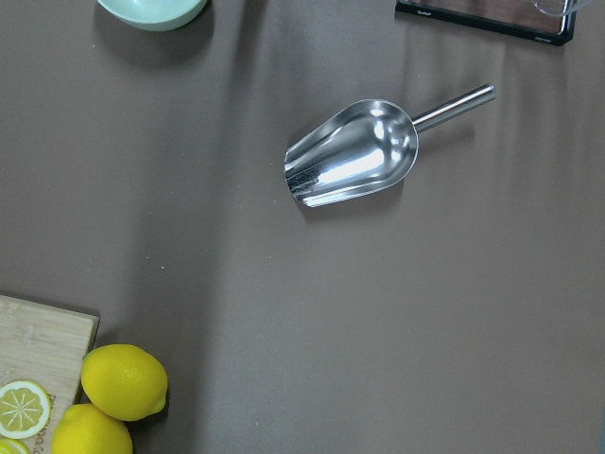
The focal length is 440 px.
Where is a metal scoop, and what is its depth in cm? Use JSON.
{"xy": [362, 151], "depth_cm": 48.4}
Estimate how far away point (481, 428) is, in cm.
49.6
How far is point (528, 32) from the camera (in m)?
0.518
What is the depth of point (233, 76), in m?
0.504
